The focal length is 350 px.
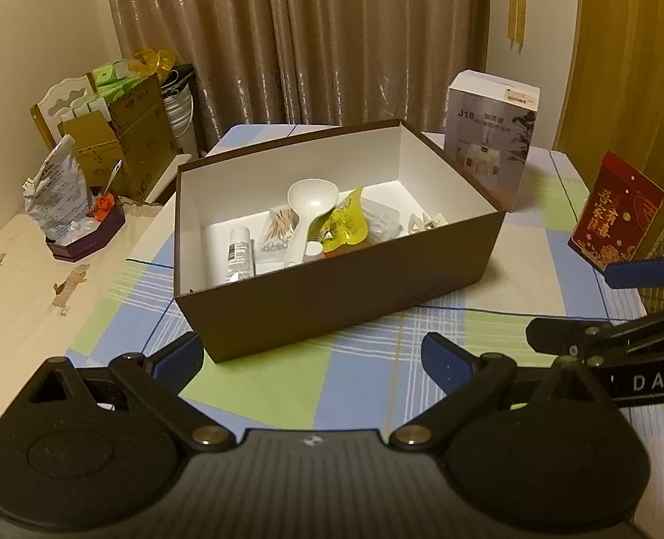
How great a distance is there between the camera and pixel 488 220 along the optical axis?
323mm

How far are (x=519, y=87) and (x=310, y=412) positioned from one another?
51.0 cm

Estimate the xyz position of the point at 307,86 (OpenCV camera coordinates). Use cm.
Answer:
(-8.9, -69.1, 118.9)

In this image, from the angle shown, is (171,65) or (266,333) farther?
(171,65)

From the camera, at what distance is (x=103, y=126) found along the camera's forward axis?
0.93m

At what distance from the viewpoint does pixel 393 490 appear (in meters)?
0.05

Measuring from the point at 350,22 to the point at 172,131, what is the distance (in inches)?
31.87

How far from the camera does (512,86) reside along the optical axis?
1.346ft

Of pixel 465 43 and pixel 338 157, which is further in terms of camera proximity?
pixel 465 43

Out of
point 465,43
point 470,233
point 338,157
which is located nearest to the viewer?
point 470,233

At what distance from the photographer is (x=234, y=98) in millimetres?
1280

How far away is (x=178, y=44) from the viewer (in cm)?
107.3

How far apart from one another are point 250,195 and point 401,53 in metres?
0.88

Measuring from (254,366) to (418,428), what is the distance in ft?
1.04

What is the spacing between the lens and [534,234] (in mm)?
457

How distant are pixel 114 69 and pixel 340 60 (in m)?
0.91

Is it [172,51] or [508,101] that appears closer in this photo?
[508,101]

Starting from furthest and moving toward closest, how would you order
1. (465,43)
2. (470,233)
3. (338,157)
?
(465,43) > (338,157) > (470,233)

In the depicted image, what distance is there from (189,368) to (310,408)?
0.24m

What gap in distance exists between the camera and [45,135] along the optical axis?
922mm

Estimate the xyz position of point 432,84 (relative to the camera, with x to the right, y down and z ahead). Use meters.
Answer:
(0.356, -0.638, 1.050)

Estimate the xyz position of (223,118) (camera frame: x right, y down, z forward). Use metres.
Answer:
(-0.472, -0.659, 1.362)

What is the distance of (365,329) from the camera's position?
38.4 centimetres
